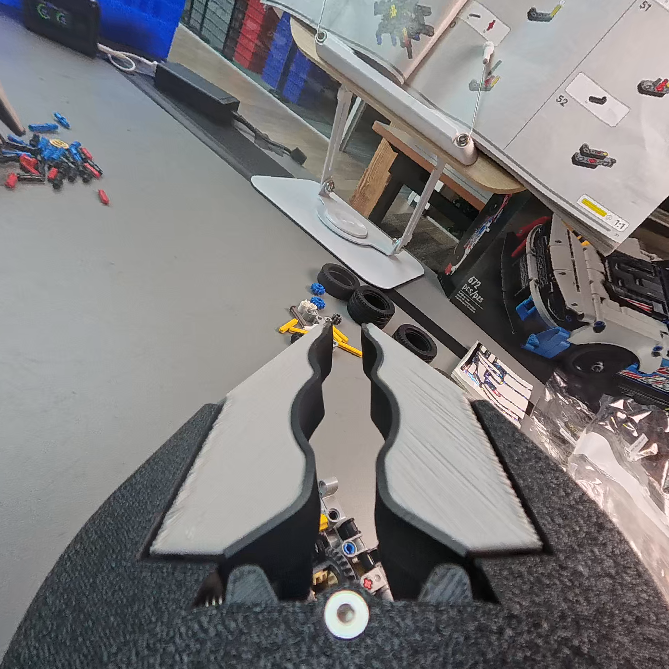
which nearer point column 401, row 54 or point column 441, row 251	point column 401, row 54
point column 302, row 492 camera distance	7.1 cm
distance from camera to point column 479, row 80	37.6 cm
viewer distance to point column 101, row 259	27.4 cm
point column 477, row 21-point column 288, row 406 closer to camera	point column 288, row 406
distance from point column 479, row 80 to point column 441, row 251	303.8 cm
